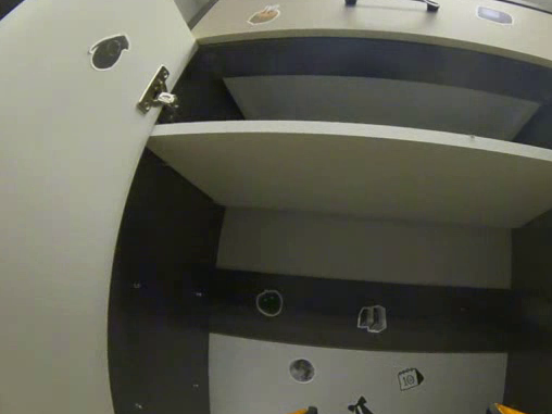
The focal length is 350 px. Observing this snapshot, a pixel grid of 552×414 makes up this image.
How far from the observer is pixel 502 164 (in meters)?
0.262

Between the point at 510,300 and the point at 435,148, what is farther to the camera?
the point at 510,300

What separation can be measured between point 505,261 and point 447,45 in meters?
0.365

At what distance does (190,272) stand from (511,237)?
0.481m

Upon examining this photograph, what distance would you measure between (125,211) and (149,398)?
234 millimetres

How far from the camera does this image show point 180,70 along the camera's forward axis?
1.219 ft

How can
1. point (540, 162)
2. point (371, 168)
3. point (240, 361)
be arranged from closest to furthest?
point (540, 162) < point (371, 168) < point (240, 361)

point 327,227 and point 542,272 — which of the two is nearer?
point 542,272

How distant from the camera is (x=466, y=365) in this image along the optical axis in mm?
388

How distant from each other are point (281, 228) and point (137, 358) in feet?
1.001

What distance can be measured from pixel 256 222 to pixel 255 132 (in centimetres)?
27.3

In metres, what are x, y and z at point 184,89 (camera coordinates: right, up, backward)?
(-0.122, 0.157, -0.389)

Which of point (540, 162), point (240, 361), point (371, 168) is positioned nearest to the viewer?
point (540, 162)

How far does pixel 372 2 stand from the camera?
35.5cm

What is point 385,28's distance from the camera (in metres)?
0.331

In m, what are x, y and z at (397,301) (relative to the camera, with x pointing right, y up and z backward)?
(0.169, -0.154, -0.455)

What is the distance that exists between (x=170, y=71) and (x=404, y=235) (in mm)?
413

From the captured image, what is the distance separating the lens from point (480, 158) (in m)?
0.262

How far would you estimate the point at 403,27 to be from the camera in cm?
32.8

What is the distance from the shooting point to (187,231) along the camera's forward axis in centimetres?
46.4

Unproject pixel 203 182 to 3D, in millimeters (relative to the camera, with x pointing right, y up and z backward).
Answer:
(-97, 38, -453)

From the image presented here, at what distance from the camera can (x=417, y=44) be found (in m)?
0.331
